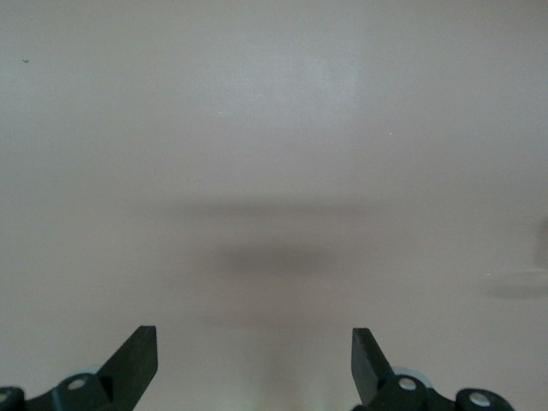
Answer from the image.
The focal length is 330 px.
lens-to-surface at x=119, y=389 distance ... 12cm
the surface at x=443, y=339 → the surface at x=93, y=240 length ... 66cm
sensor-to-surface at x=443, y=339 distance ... 62cm
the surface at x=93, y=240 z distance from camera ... 58cm
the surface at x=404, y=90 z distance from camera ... 52cm
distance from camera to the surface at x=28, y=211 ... 57cm
